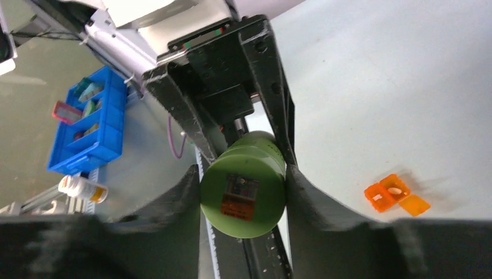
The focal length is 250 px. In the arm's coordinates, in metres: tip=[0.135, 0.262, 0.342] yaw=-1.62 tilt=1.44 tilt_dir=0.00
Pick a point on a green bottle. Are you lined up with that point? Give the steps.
Green bottle: pixel (241, 185)
Going straight down, the gripper lands at: (325, 246)
Offset right in the image: about 0.002 m
Offset up in the image: about -0.015 m (as if seen from straight overhead; perspective puts the point's pixel above the landing spot)
Image right, in the arm's axes = (cos(yaw), sin(yaw)) = (cos(-1.62), sin(-1.62)) = (-0.049, -0.999)
Image up, in the arm's axes = (-sin(yaw), cos(yaw)) = (0.999, -0.049)
Move = offset right * image right + offset up * image up = 0.002 * (-0.049, -0.999) + (-0.015) * (0.999, -0.049) = (-0.015, -0.001) m
New position = tip + move = (0.135, 0.262) + (-0.015, -0.001) = (0.120, 0.261) m
Length of the move = sqrt((-0.015)^2 + (-0.001)^2) = 0.015 m
Lined up (within 0.02 m)? 0.015 < 0.02, so yes
